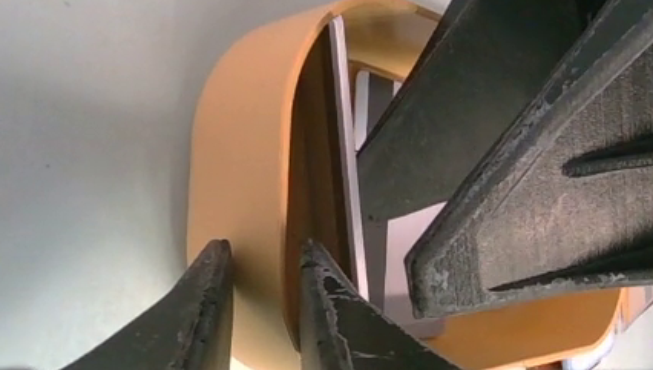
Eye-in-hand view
Operator: How much depth separates the point at (305, 340) from the point at (371, 218)? Measure in cm. A rough figure will do.
Robot: About 7cm
Operator: How much depth separates the point at (324, 344) from the point at (144, 161)? Measure in cm. A rough figure will do.
Robot: About 8cm
Operator: what is distance of the point at (163, 3) to the camera
Measure in cm. A rough figure will do.
Robot: About 17cm
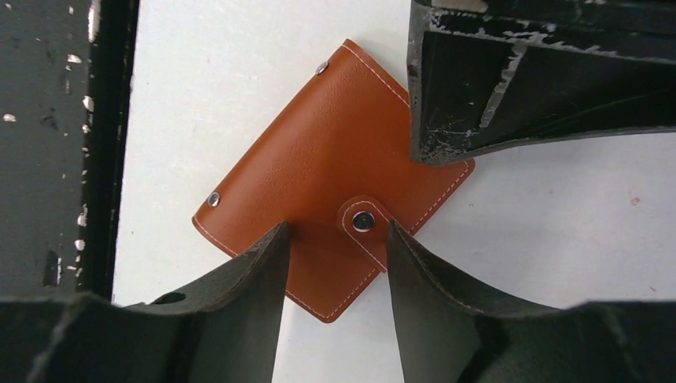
Operator: what is distance of the point at (135, 257) to the camera
Measure in cm. A rough figure will do.
Robot: About 17cm
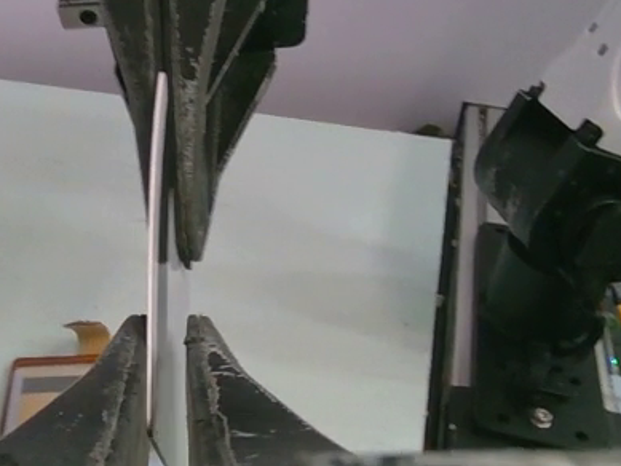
Operator: what is distance of the point at (471, 152) to the camera
Measure in cm. A rough figure will do.
Robot: About 66cm
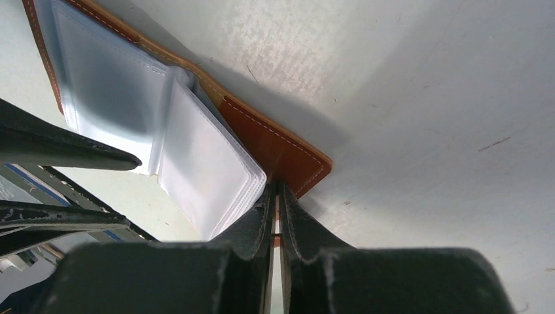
Operator: what is distance of the point at (300, 34) to the camera
Measure in cm. A rough figure will do.
Robot: About 10cm
